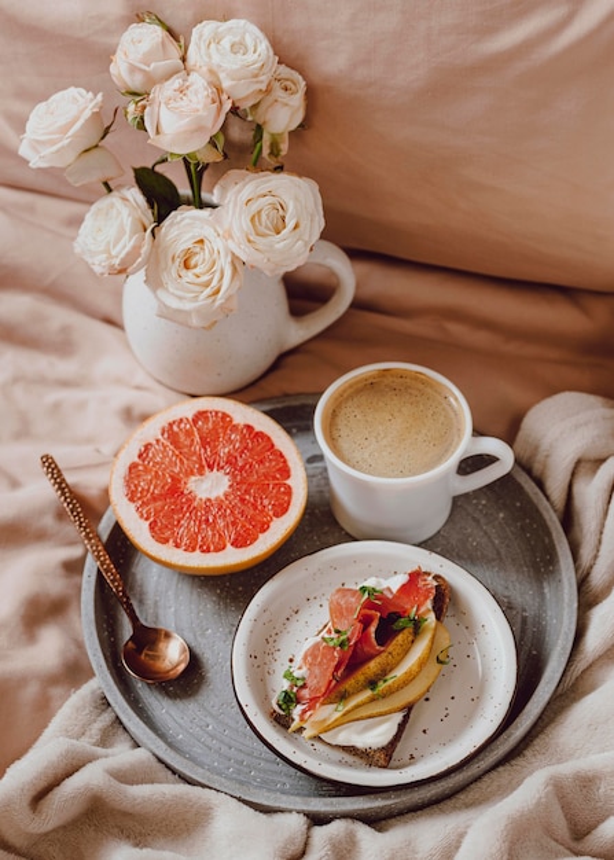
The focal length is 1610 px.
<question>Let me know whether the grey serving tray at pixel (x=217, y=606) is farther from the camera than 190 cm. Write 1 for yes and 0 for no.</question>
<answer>0</answer>
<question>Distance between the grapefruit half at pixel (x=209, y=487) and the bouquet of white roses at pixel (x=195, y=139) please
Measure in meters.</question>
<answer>0.216</answer>
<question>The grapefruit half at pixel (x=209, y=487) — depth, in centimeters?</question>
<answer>100.8</answer>
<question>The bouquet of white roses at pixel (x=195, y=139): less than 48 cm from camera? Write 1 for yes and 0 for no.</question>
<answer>0</answer>
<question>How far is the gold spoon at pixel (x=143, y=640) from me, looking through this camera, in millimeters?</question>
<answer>992</answer>
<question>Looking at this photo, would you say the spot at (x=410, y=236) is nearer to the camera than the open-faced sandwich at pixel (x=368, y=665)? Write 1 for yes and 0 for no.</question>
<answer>0</answer>
